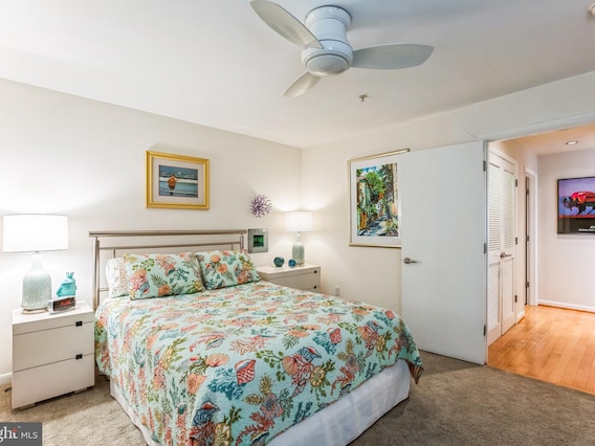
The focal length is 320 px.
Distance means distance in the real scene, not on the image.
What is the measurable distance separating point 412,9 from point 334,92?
112cm

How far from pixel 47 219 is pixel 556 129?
13.4 feet

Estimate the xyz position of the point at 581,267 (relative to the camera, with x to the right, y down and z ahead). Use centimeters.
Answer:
(425, 66, 464)

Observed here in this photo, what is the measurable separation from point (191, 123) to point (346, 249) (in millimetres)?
2466

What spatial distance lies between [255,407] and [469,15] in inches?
91.1

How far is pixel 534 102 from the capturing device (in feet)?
8.65

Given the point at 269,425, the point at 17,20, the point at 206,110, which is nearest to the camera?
the point at 269,425

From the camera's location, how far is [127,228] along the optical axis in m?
3.20

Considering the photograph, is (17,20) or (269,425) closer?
(269,425)

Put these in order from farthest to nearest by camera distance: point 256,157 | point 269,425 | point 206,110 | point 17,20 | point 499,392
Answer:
point 256,157 > point 206,110 > point 499,392 > point 17,20 > point 269,425

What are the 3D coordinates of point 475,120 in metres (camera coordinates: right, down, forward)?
(1.71, -0.98, 3.01)

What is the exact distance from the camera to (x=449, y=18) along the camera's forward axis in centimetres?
177

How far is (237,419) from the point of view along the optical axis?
1.37m

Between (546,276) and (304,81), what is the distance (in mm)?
5243

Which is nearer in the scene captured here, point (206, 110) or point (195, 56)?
point (195, 56)

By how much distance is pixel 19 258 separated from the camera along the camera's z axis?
8.76ft

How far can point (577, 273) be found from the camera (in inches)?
184

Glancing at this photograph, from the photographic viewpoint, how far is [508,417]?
2.12m

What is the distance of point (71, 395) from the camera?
247 cm

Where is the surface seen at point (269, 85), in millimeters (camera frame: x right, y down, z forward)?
(-230, -1152, 2657)

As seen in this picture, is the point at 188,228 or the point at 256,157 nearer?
the point at 188,228

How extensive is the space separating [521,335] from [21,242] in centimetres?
499

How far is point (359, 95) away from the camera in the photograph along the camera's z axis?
284 cm
